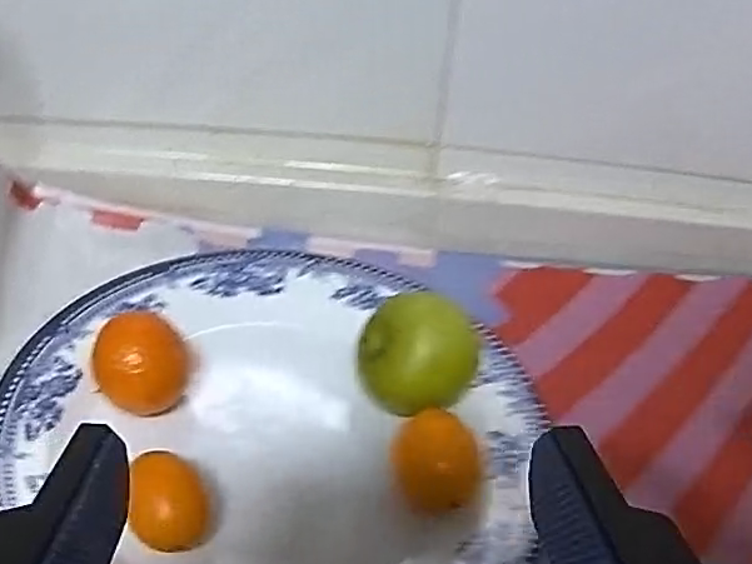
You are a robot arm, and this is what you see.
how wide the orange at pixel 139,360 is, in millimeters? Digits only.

38

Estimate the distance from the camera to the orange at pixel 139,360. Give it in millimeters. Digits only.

280

